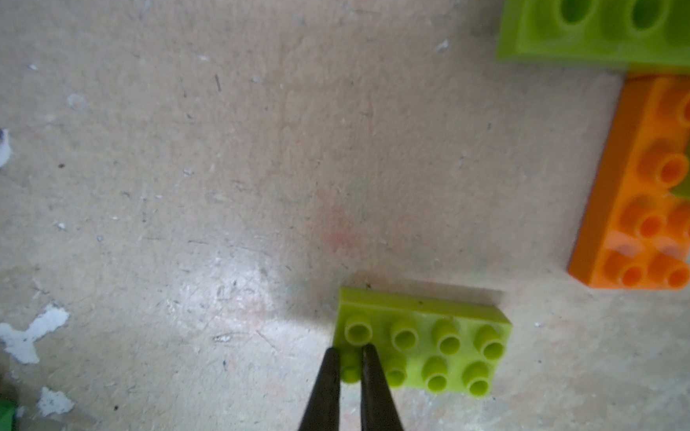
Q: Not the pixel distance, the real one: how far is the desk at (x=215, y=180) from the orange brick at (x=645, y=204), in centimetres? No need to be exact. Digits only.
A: 14
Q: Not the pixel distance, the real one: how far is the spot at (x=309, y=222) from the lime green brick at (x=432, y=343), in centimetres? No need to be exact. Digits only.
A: 6
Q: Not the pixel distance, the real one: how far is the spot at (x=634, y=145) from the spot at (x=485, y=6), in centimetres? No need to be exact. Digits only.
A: 6
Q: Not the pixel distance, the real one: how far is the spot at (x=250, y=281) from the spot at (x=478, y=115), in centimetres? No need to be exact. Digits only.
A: 9
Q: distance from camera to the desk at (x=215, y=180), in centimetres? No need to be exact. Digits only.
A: 9
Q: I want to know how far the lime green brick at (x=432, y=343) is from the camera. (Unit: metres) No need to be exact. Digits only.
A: 0.10
